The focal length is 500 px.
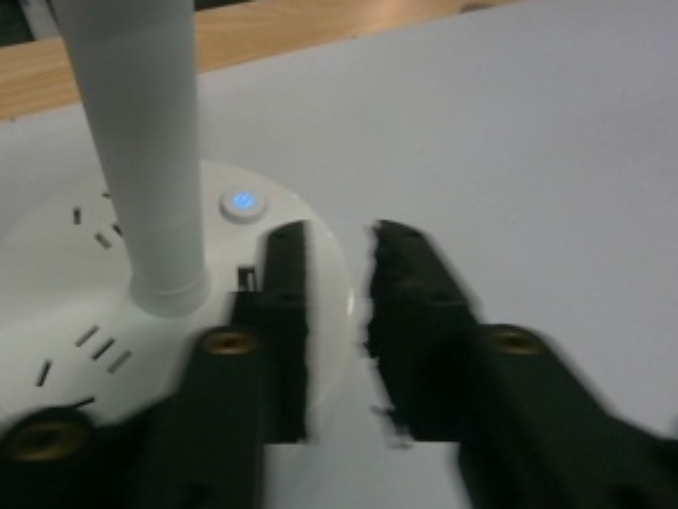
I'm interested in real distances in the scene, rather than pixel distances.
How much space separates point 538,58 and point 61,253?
1.010 feet

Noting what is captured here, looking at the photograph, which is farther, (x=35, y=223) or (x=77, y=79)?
(x=35, y=223)

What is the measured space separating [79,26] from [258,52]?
0.256 metres

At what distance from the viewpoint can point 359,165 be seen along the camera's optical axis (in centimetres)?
24.2

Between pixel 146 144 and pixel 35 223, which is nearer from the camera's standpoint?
pixel 146 144

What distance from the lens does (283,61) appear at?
28.4 centimetres

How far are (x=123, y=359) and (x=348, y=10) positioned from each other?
31.5cm

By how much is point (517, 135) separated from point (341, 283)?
166mm

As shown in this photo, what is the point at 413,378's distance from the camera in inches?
3.12

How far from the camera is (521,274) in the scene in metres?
0.220

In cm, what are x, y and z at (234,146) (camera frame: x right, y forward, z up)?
(-5.0, 23.6, 5.1)

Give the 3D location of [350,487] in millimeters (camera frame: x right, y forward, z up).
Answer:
(3, 155, -71)

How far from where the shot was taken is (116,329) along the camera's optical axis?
5.47 inches

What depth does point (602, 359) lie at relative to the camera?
0.201 m

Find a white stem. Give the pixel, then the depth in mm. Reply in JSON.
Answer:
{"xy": [139, 142], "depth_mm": 95}

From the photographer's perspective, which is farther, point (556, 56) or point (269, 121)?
point (556, 56)

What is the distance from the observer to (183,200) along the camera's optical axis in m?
0.113

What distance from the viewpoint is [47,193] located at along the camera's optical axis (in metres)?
0.201
